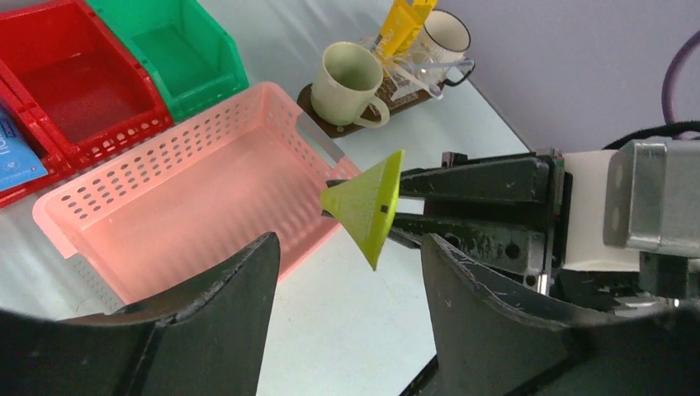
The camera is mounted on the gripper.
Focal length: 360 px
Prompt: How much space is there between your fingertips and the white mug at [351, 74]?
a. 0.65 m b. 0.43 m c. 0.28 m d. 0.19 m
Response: b. 0.43 m

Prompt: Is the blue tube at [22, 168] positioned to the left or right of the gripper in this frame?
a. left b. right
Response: a. left

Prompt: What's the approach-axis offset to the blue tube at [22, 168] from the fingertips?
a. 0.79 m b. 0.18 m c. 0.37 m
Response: b. 0.18 m

